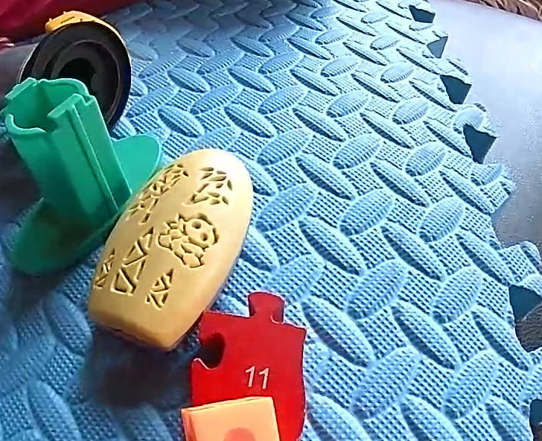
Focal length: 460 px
> Which is farther out, point x=211, y=369 or point x=241, y=273?
point x=241, y=273
> In this image, which is closer: the green holder at x=68, y=170 or the black-capped jar at x=83, y=65?
the green holder
> Roughly how far is the green holder at x=68, y=170 from the black-capped jar at x=83, y=65 in the actual scene?
75mm
> point x=205, y=289 or point x=304, y=313 nearer to camera
point x=205, y=289
> Figure out whether point x=193, y=233 or point x=287, y=39 is nearer the camera.
point x=193, y=233
